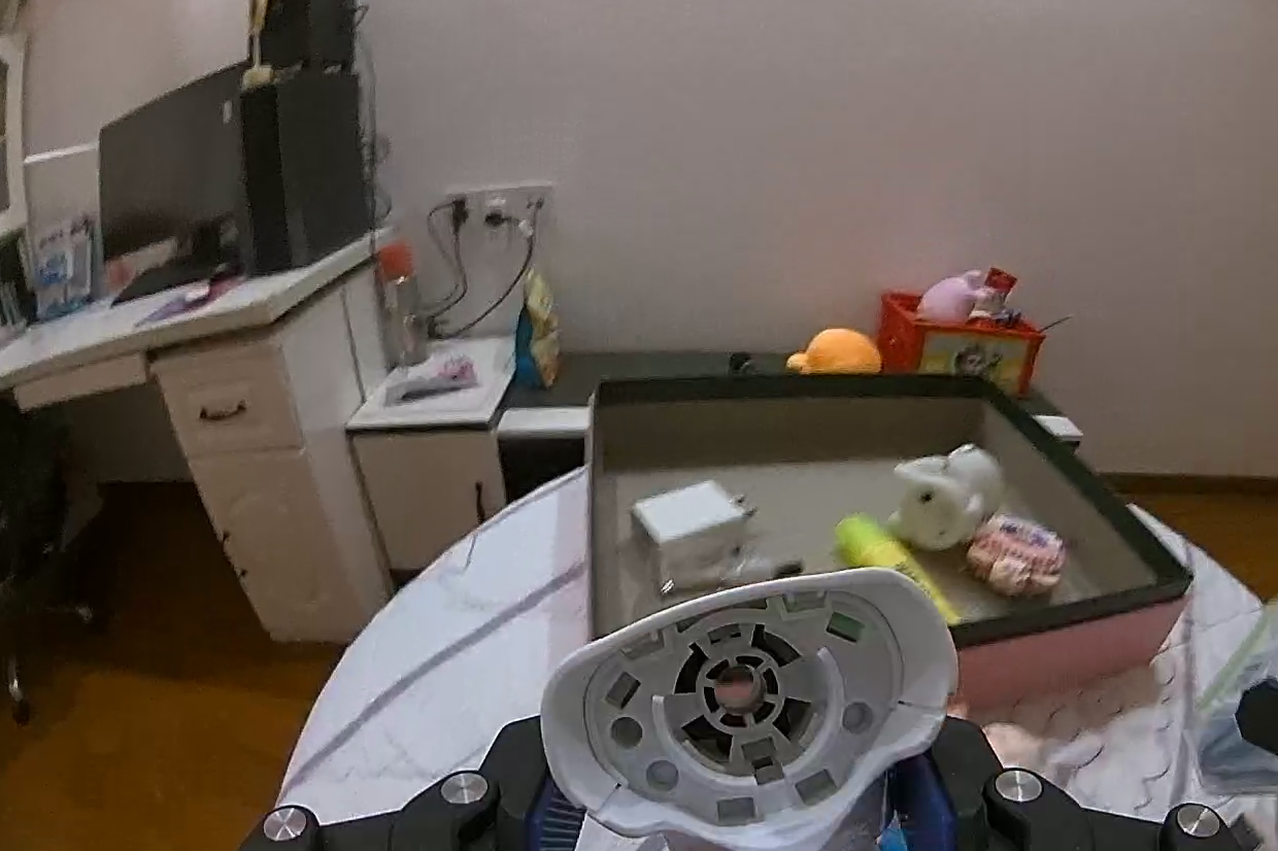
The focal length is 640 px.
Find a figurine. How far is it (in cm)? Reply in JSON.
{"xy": [952, 489], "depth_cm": 31.7}
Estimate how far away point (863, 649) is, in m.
0.09
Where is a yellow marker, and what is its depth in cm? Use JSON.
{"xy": [861, 541], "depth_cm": 32.6}
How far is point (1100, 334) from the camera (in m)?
1.49
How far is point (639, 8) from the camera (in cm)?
97.8
